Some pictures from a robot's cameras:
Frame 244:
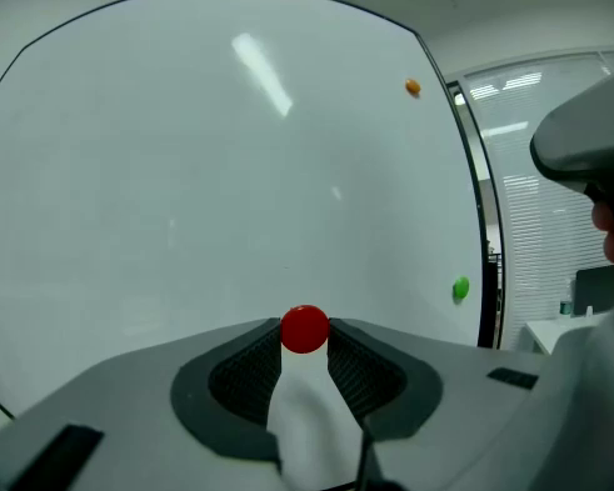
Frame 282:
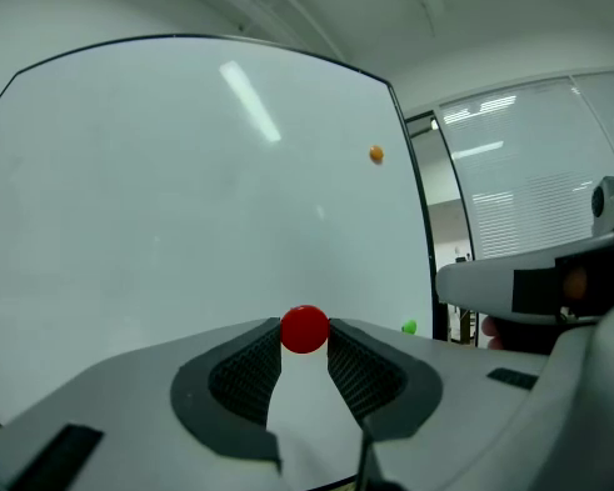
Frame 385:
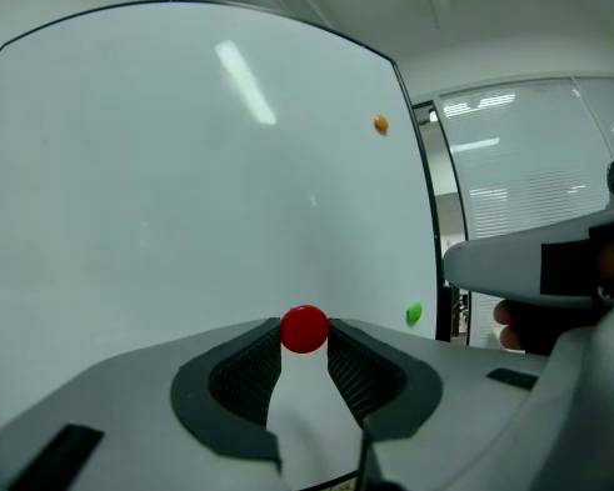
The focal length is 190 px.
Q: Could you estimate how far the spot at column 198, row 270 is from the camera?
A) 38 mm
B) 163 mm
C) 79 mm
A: B
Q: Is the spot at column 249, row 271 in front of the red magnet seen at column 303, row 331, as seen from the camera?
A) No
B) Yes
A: A
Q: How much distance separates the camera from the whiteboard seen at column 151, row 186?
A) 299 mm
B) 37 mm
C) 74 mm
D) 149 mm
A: D
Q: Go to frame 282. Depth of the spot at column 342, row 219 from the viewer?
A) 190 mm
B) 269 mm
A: B
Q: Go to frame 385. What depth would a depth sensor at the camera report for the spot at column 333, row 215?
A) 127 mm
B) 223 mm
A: B
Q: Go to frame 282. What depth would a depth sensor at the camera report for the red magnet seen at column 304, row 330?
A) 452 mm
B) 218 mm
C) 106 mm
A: C
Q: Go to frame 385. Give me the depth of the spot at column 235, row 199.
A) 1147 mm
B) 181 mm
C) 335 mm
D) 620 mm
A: B
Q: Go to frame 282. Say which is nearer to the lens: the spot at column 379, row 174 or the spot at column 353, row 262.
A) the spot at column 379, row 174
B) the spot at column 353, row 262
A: B
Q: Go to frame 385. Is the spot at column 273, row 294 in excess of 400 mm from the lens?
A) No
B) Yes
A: A
